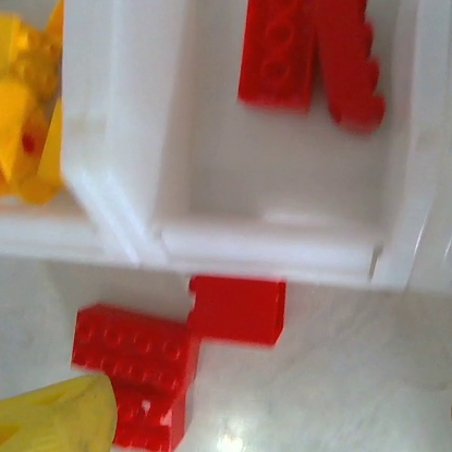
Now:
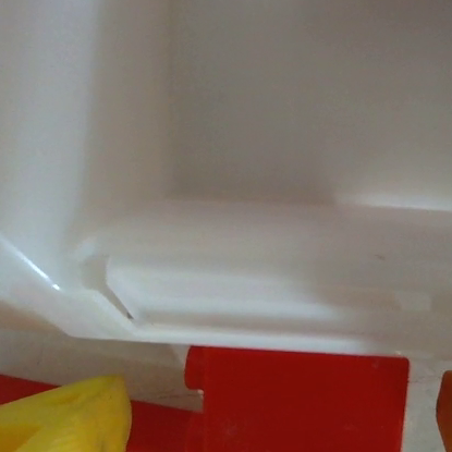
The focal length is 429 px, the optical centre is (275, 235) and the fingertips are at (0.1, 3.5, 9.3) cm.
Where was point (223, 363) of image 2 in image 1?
[203, 281]
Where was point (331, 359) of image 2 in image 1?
[253, 282]
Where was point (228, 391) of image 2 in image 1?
[205, 294]
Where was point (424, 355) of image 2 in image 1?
[293, 280]
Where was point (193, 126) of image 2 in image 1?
[199, 181]
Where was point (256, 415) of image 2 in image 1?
[217, 306]
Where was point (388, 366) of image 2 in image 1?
[272, 286]
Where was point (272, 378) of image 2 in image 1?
[224, 289]
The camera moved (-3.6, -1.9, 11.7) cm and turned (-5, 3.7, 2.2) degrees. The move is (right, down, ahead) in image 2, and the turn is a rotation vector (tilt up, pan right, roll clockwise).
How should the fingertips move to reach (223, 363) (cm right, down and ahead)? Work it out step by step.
In image 1: (203, 281)
Lens distortion: small
Without the rotation = (203, 281) rotated by (5, -3.7, -2.2) degrees = (176, 247)
Disparity in y = 247 − 363 = -116 px
Pixels from centre = 247 − 235 = 12 px
Depth = (focal length × move down − pixels from centre × move ahead) / disparity = (429 × (-1.9) − 12 × 11.7) / (-116) = (-815.1 − 140.4) / (-116) = -955.5 / (-116) = 8.2 cm
Right of the camera = (x − centre x) × depth / focal length = (223 − 275) × 8.2 / 429 = -1.0 cm
Down from the camera = (y − centre y) × depth / focal length = (363 − 235) × 8.2 / 429 = 2.4 cm
From the fingertips = (right, down, depth) − fingertips = (-1.0, 2.4, 8.2) − (0.1, 3.5, 9.3) = (-1.1, -1.1, -1.1) cm
Between the fingers? maybe
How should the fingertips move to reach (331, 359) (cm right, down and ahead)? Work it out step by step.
In image 1: (253, 282)
Lens distortion: small
Without the rotation = (253, 282) rotated by (5, -3.7, -2.2) degrees = (226, 246)
Disparity in y = 246 − 359 = -113 px
Pixels from centre = 246 − 235 = 11 px
Depth = (focal length × move down − pixels from centre × move ahead) / disparity = (429 × (-1.9) − 11 × 11.7) / (-113) = (-815.1 − 128.7) / (-113) = -943.8 / (-113) = 8.4 cm
Right of the camera = (x − centre x) × depth / focal length = (331 − 275) × 8.4 / 429 = 1.1 cm
Down from the camera = (y − centre y) × depth / focal length = (359 − 235) × 8.4 / 429 = 2.4 cm
From the fingertips = (right, down, depth) − fingertips = (1.1, 2.4, 8.4) − (0.1, 3.5, 9.3) = (1.0, -1.1, -0.9) cm
Between the fingers? maybe
